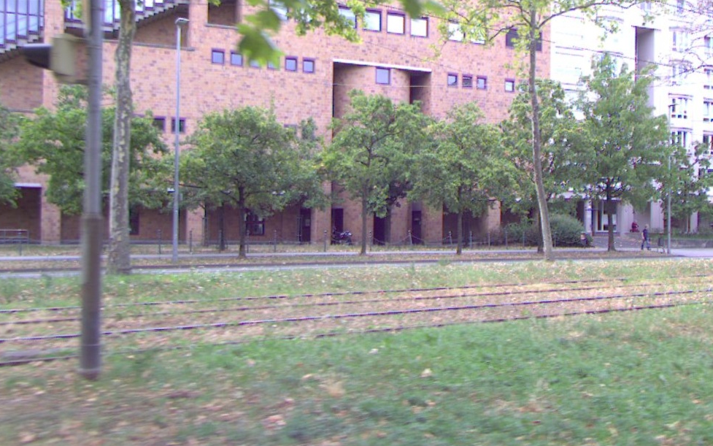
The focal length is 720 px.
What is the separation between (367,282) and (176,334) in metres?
6.85

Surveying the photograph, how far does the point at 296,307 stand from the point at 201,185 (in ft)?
77.8

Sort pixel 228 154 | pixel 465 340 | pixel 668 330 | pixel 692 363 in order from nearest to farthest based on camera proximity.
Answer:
pixel 692 363, pixel 465 340, pixel 668 330, pixel 228 154

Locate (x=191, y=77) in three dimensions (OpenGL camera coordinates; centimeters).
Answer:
(-1043, 891, -4621)

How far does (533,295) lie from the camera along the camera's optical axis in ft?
41.0

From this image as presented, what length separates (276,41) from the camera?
15.5ft

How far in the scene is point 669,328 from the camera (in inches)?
315

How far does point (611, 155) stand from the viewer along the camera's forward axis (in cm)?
4040

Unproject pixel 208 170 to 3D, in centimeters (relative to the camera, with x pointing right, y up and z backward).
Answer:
(-568, 195, -2799)

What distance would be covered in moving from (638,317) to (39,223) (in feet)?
135

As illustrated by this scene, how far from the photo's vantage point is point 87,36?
19.2 feet

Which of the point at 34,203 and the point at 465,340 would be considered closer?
the point at 465,340

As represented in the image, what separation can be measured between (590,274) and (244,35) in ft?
50.2

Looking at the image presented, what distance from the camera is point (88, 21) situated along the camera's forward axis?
19.1 feet

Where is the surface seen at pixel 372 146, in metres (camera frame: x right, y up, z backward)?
(0.80, 3.64, -35.43)

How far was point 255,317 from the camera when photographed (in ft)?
31.4

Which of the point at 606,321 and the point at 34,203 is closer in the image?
the point at 606,321

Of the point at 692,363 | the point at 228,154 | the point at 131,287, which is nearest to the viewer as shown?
the point at 692,363

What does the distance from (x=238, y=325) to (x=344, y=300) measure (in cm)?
294

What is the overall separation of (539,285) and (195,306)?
7.05m

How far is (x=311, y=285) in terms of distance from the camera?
14.2m

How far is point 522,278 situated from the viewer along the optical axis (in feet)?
53.3

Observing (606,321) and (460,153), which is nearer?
(606,321)
